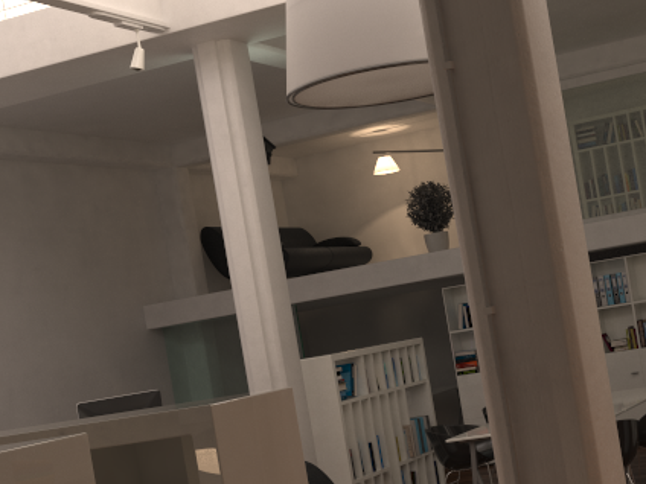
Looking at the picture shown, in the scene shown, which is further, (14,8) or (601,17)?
(601,17)

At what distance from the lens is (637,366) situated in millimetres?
17124

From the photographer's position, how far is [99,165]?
19.6 metres

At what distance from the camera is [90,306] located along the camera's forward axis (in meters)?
18.9

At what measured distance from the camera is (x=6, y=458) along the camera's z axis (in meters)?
3.45

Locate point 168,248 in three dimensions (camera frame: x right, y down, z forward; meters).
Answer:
(-2.30, 0.12, 20.86)

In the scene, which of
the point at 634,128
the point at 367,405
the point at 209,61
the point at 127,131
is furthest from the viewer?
the point at 127,131

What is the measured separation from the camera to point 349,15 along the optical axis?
27.7 ft

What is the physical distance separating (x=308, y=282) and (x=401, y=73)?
10.3 meters

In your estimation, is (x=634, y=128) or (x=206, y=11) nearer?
(x=206, y=11)

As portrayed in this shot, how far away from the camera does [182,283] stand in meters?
20.8

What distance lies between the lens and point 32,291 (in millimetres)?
17941

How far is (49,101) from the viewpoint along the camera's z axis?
16356 millimetres

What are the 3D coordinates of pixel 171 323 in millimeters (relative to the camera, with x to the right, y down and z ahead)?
(-2152, 1181, 19786)

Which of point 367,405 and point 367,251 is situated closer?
point 367,405

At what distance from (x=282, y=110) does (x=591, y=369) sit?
14.4 metres

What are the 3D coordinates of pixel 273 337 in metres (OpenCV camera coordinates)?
(-0.46, 0.90, 12.81)

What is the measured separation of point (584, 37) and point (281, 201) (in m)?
8.50

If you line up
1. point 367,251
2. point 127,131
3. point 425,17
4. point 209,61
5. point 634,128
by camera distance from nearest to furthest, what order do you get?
point 425,17, point 209,61, point 634,128, point 127,131, point 367,251

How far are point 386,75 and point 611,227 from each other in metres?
8.87

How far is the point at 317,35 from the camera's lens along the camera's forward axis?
28.1 feet

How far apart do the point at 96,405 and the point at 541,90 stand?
10.4 m

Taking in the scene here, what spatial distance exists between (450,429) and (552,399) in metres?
8.91
